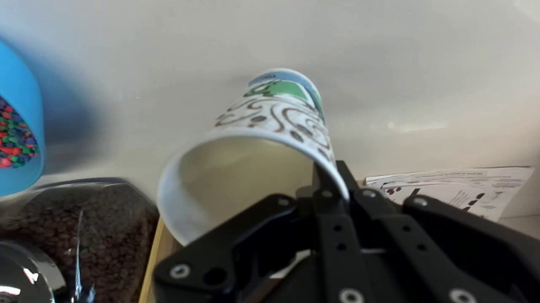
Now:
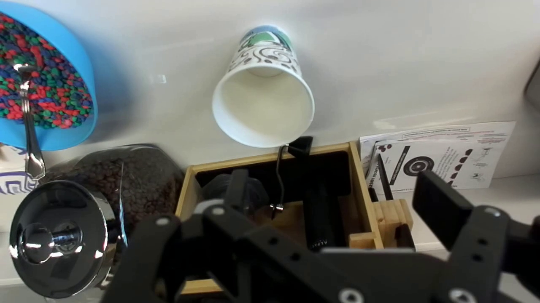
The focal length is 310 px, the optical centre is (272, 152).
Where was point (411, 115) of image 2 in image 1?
[426, 158]
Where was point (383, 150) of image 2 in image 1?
[391, 192]
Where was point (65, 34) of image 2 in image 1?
out of view
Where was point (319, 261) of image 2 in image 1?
on the gripper
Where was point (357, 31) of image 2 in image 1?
[382, 67]
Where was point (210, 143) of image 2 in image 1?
hidden
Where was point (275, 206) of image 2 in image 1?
hidden
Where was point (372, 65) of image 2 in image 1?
[392, 104]
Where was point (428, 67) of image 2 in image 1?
[455, 110]
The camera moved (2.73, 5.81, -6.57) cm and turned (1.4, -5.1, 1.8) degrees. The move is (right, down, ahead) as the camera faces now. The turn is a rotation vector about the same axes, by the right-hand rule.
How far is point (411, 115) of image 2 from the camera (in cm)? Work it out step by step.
Same point in image 1: (426, 158)
Lens distortion: small
Without the rotation = (426, 158) rotated by (-1.4, 5.1, -1.8) degrees = (462, 161)
Disparity in x = 462 - 411 = 51 px
Pixels from centre = 462 - 272 = 190 px
Depth = (focal length * move right - pixels from centre * move ahead) / disparity = (310 * 2.73 - 190 * (-6.57)) / 51 = (846.3 - (-1248.3)) / 51 = 2094.6 / 51 = 41.1 cm
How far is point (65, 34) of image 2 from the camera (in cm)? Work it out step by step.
Same point in image 1: out of view, so can't triangulate
Depth by eye: about 31.3 cm
